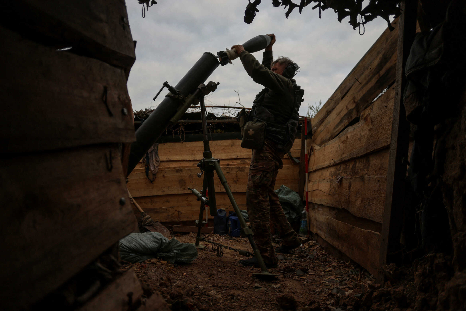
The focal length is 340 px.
<question>Which is farther out, the metal chain near <221, 247> or the sandbag near <155, 248>?</question>
<answer>the metal chain</answer>
<question>Camera-wise, the spot at <456, 46> or the mortar tube near <169, 108>, which is closer?</question>
<answer>the spot at <456, 46></answer>
<question>How much distance separates the camera from the camouflage trousers near <266, 201> in m?</question>
<answer>2.71 m</answer>
<question>I'd like the distance from the camera to the olive green sleeve near <264, 74>. (Unit: m)</question>
<answer>2.71 m</answer>
<question>Quick one: depth of the spot at <298, 217> in m?</question>
<answer>4.10 m</answer>
<question>Distance from camera to the spot at <287, 123> minus distance to the spot at <1, 214>: what is it in m?</question>
<answer>1.99 m</answer>
